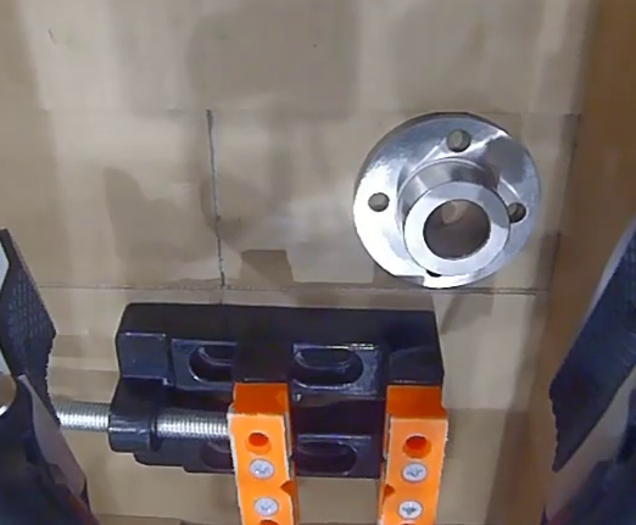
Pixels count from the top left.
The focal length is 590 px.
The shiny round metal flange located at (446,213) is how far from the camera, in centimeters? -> 17.7 centimeters.
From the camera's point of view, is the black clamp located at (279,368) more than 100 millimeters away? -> Yes.
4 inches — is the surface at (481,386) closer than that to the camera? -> No.
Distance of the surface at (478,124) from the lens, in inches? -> 6.8 inches.
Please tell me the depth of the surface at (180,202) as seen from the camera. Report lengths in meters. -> 0.189 meters.
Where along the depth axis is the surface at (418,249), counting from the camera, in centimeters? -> 17.3 centimeters.
